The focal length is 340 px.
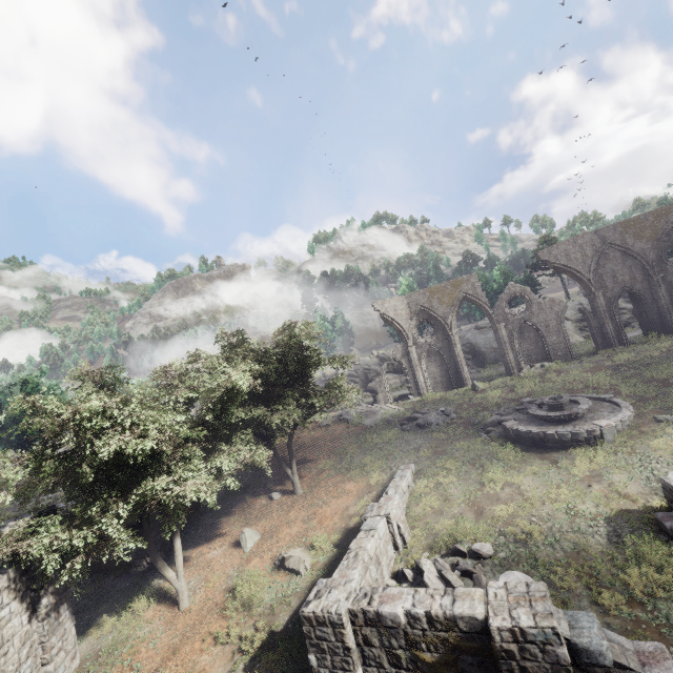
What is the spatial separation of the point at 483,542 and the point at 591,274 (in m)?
25.8

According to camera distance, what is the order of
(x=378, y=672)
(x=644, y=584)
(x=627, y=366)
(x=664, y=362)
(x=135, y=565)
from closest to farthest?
(x=378, y=672) < (x=644, y=584) < (x=135, y=565) < (x=664, y=362) < (x=627, y=366)

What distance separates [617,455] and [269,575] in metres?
15.6

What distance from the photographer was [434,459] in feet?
62.5

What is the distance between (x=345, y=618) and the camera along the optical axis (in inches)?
331

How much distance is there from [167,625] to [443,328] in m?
27.4

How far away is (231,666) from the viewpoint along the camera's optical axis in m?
10.4

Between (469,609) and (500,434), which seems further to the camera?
(500,434)

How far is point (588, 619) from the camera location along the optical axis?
705 cm

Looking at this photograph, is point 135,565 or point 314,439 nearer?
point 135,565

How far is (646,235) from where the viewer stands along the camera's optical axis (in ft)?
87.4

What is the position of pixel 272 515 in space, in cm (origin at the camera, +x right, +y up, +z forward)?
(-340, -957, 1797)

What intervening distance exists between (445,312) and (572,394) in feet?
42.0

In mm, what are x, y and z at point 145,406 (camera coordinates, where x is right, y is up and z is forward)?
(-6647, -2435, 11719)

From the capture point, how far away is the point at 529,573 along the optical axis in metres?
10.5

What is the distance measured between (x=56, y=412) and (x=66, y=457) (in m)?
2.43

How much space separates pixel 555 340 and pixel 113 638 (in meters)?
33.3

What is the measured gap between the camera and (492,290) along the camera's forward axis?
53906 mm

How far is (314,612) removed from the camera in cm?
867

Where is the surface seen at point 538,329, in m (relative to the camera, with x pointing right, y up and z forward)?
(17.38, 0.59, 28.89)

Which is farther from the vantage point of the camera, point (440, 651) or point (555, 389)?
point (555, 389)

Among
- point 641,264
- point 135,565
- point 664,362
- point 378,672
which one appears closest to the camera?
point 378,672

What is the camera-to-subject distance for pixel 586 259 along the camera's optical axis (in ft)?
92.4
